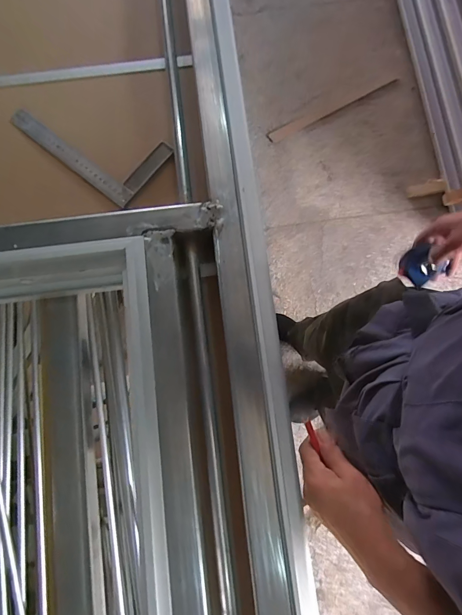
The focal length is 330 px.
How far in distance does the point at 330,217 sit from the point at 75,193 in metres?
1.208

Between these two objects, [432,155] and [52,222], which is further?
[432,155]

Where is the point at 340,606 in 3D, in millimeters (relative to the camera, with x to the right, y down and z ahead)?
(399, 1087, 1175)

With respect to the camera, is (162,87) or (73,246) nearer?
(73,246)

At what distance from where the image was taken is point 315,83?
162.6 centimetres

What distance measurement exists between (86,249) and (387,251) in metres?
1.361

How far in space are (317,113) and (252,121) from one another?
1.043ft

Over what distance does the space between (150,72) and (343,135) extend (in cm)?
129.8

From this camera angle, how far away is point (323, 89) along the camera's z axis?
1.622m

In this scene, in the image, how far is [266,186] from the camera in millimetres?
1499

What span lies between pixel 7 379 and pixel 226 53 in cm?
115.2

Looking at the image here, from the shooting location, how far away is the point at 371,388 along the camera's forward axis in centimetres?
40.9

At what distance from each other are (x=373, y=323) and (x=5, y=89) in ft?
2.345

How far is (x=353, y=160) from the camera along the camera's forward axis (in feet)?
5.072

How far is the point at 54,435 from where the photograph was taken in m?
0.496

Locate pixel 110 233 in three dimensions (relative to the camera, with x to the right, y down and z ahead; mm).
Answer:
(-154, -95, 425)

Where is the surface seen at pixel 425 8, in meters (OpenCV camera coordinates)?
(0.881, -1.353, 1.501)

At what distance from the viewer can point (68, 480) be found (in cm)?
49.1

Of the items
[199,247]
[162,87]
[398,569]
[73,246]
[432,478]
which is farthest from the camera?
[162,87]

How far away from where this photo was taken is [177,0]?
0.524 metres

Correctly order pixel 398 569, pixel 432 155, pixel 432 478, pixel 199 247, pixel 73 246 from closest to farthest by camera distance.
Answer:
pixel 432 478, pixel 398 569, pixel 73 246, pixel 199 247, pixel 432 155

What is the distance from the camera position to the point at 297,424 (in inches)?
51.20

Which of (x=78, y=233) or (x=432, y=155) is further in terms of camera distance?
(x=432, y=155)
